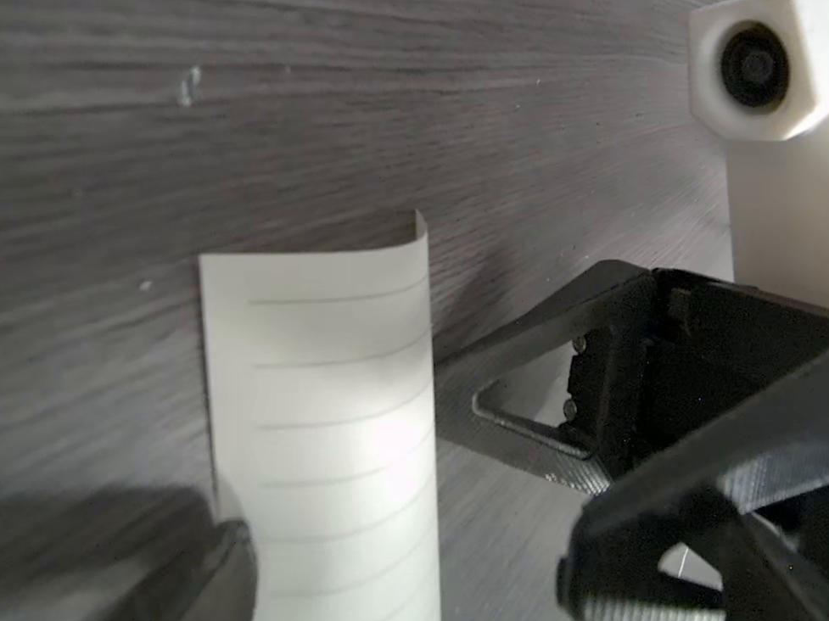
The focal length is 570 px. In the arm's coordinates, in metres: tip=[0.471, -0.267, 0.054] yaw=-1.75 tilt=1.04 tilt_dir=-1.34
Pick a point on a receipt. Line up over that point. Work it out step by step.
Receipt: pixel (326, 447)
Going straight down, the gripper lands at: (368, 505)
Gap right in the picture ~ -0.007 m
Gap up in the picture ~ 0.013 m
Picture right, in the arm's axes = (cos(yaw), sin(yaw)) = (cos(-1.75), sin(-1.75)) = (-0.178, -0.984)
Picture up, in the arm's axes = (-sin(yaw), cos(yaw)) = (0.984, -0.178)
Move = gap right * picture right + gap up * picture up = -0.007 * (-0.178, -0.984) + 0.013 * (0.984, -0.178) = (0.014, 0.005) m
Goal = tip + move = (0.471, -0.267) + (0.014, 0.005) = (0.485, -0.262) m
Distance to move = sqrt(0.014**2 + 0.005**2) = 0.015 m
Lined up to begin with (within 0.02 m)? 0.015 < 0.02, so yes
